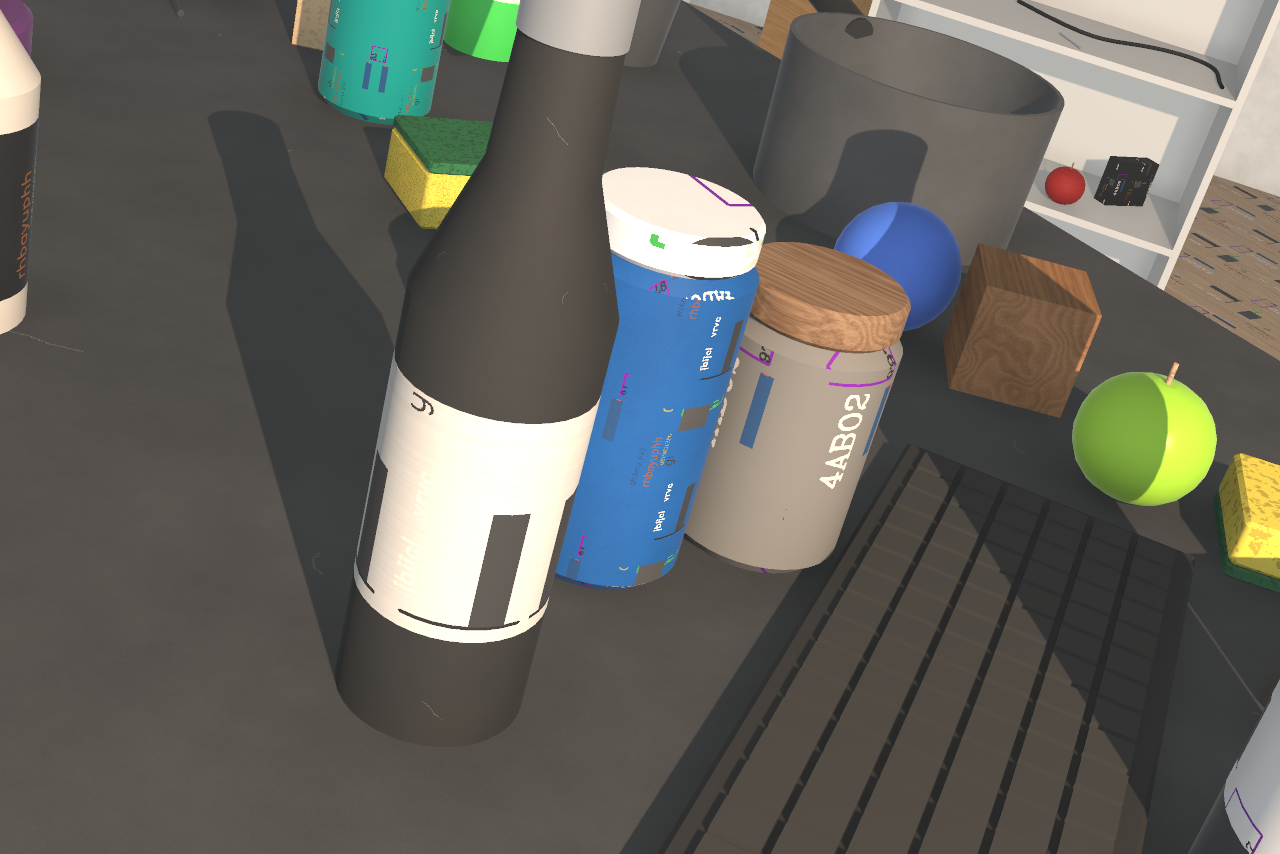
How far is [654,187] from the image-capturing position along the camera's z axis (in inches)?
21.86

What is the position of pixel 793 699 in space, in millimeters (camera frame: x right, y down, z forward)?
(50, 89, 537)

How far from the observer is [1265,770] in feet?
1.573

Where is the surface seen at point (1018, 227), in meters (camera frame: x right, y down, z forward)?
(0.244, -0.129, 1.062)

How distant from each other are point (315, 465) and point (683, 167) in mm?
452

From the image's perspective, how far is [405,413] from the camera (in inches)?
17.94

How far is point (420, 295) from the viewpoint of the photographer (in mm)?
443

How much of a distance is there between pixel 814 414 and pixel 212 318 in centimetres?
27.2

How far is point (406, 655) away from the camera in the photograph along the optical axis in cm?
48.4

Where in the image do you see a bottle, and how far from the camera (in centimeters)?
[491, 399], 44.2 centimeters

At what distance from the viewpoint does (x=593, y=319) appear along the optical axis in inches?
17.48

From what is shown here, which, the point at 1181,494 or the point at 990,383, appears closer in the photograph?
the point at 1181,494

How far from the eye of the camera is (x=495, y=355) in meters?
0.435

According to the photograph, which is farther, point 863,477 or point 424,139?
point 424,139

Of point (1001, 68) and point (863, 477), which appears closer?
point (863, 477)

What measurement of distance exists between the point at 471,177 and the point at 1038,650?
28.5 centimetres

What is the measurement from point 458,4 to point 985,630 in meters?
0.660

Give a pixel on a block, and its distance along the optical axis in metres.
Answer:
(1020,330), 0.799 metres

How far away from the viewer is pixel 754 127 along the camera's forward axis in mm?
1114
